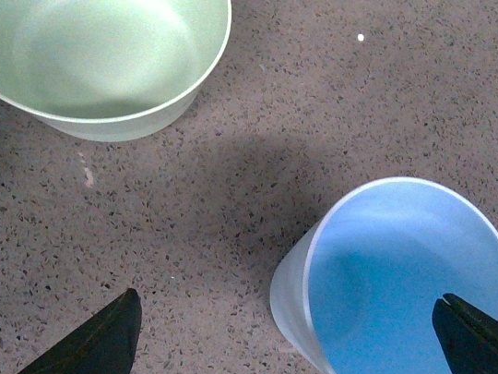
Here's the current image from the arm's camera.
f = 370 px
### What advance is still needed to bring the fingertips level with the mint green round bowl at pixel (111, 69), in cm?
13 centimetres.

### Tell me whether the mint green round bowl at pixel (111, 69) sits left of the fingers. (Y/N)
Y.

